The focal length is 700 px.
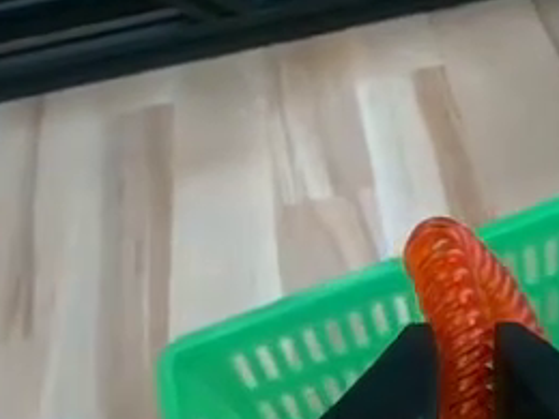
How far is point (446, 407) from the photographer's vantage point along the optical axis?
0.331 feet

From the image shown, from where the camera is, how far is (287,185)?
30.7cm

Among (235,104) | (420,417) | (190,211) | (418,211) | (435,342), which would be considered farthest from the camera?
(235,104)

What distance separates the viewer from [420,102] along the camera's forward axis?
0.32m

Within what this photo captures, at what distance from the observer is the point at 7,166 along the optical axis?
362 mm

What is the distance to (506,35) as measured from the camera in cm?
33.7

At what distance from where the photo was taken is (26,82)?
1.279 ft

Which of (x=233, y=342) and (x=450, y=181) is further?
(x=450, y=181)

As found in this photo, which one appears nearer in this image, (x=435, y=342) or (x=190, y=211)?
(x=435, y=342)

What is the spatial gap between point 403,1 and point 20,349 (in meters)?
0.24

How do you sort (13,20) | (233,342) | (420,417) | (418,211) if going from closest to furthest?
(420,417)
(233,342)
(418,211)
(13,20)

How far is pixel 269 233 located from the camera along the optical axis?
0.957 feet

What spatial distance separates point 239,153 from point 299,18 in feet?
0.28

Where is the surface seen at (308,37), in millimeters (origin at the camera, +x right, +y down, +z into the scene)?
(16, -89, 372)

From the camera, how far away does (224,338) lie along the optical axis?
195 millimetres

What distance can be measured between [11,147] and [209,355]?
217 mm

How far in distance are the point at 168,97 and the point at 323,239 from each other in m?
0.13

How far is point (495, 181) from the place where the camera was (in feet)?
0.91

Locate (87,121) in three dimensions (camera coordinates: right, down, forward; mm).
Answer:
(-92, -43, 370)

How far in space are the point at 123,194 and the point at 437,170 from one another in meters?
0.14

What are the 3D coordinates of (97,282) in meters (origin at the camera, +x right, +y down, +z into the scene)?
(-0.071, 0.030, 0.298)

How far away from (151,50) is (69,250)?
0.392 feet
